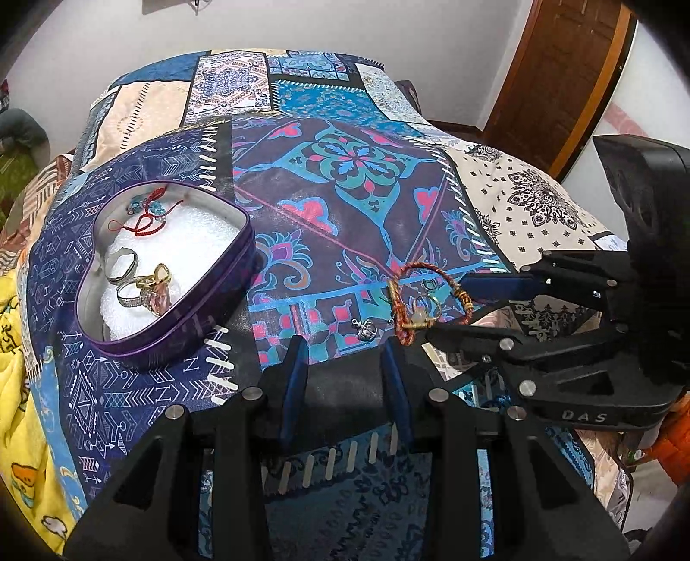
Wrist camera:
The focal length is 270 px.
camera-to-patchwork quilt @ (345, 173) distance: 17.6 centimetres
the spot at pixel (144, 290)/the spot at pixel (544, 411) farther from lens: the spot at pixel (144, 290)
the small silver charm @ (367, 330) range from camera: 13.5 centimetres
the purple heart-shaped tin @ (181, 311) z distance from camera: 9.1 centimetres
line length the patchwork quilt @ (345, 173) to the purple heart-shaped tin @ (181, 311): 13.8 centimetres
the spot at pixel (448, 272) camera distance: 17.4 centimetres
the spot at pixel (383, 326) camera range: 14.0 centimetres
